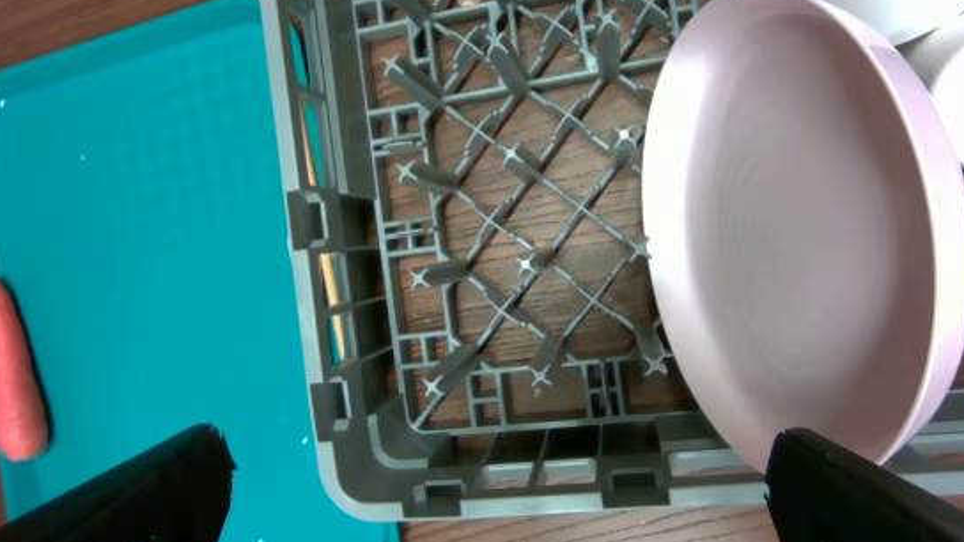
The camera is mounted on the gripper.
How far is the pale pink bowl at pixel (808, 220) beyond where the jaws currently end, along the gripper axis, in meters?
0.130 m.
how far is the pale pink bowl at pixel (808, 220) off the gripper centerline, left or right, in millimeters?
Right: 117 mm.
